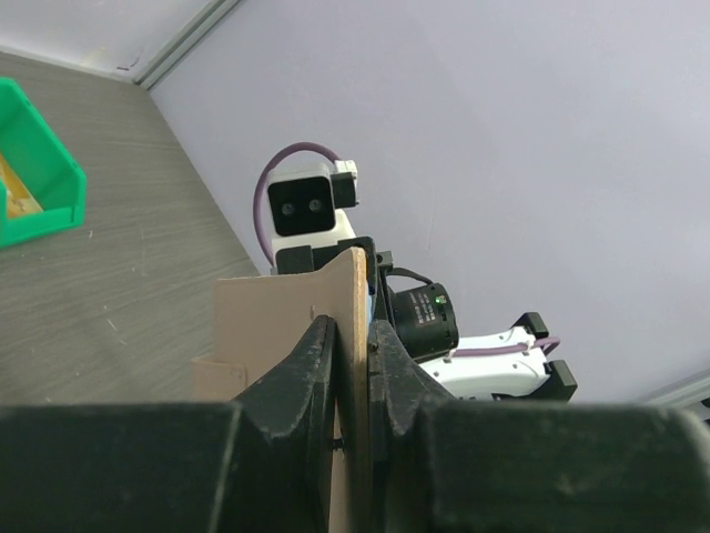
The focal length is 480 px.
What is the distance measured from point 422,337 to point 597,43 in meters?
0.64

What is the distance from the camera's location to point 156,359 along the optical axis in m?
0.63

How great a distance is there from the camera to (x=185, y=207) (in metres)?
0.86

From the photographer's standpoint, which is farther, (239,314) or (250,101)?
(250,101)

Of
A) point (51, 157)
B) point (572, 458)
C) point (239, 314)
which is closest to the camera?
point (572, 458)

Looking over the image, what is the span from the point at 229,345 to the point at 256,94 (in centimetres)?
79.9

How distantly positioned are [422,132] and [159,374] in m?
0.57

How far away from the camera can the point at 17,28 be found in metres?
0.70

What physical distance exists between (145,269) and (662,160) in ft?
2.65

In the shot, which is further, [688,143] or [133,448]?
[688,143]

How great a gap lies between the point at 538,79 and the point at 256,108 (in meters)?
0.51

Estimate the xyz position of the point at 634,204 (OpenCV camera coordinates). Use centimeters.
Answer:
(45.0, -9.9, 76.8)

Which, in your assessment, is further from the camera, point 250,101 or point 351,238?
point 250,101

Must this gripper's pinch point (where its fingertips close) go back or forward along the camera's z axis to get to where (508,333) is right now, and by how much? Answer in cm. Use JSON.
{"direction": "forward", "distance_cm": 36.5}

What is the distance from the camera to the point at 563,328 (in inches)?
32.69

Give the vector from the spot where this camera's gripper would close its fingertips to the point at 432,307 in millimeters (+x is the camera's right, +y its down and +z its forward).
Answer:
(62, 13, 224)

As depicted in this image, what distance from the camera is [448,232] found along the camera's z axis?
0.86 metres

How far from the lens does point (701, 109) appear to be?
72.0 centimetres

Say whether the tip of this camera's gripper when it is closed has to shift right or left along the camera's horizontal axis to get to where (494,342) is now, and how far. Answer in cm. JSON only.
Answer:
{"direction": "right", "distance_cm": 14.7}

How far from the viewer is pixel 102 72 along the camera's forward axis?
87.6cm

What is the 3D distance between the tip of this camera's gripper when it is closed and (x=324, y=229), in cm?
18.1

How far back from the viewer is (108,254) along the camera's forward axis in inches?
25.73

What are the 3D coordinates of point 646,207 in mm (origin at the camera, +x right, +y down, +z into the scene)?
(468, -95, 763)

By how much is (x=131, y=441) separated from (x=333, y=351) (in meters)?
0.08

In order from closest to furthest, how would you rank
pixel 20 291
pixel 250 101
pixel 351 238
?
pixel 351 238
pixel 20 291
pixel 250 101

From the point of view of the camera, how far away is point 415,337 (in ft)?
1.19

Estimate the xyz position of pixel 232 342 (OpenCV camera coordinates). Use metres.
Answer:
(-0.055, 0.034, 0.216)
